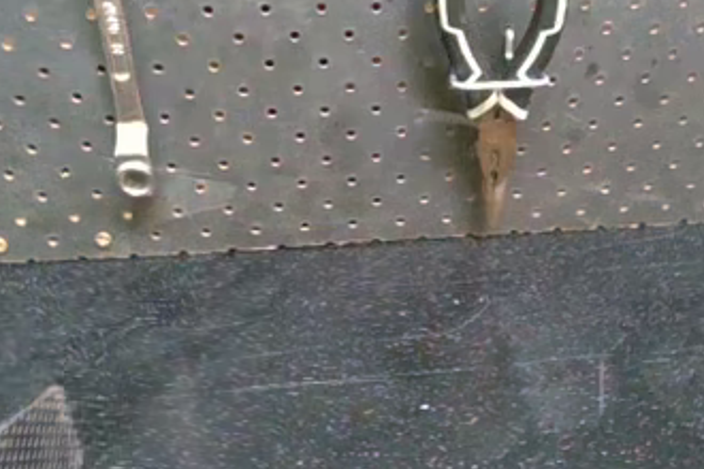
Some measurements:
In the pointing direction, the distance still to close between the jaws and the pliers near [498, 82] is 237 mm.
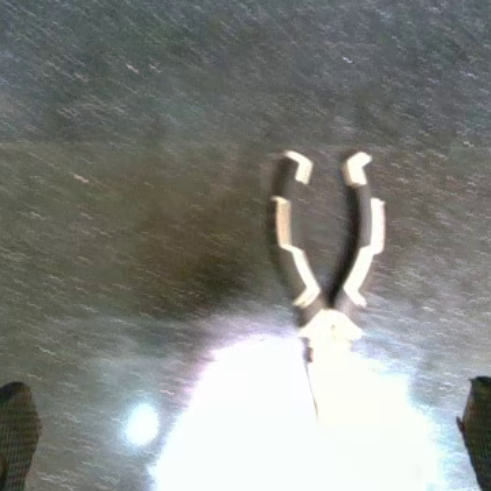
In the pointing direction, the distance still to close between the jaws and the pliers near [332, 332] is 131 mm.
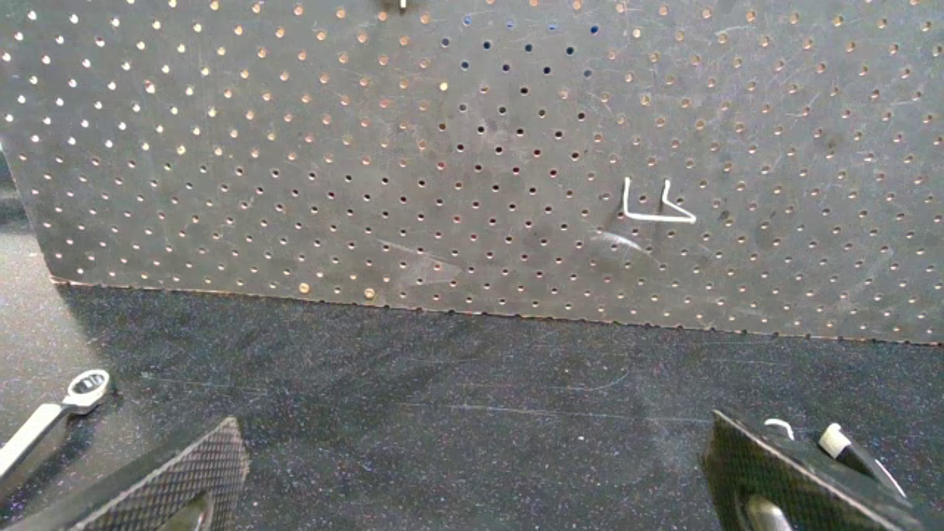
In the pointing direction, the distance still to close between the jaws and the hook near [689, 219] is 245 mm.
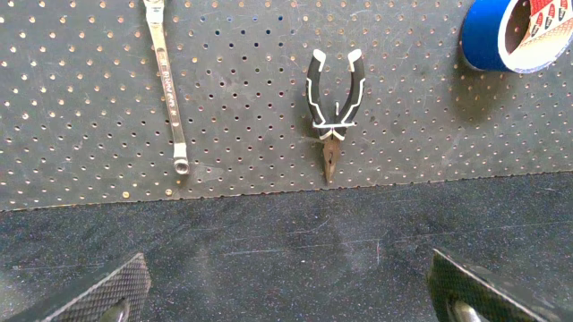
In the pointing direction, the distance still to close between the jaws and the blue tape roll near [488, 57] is 261 mm.
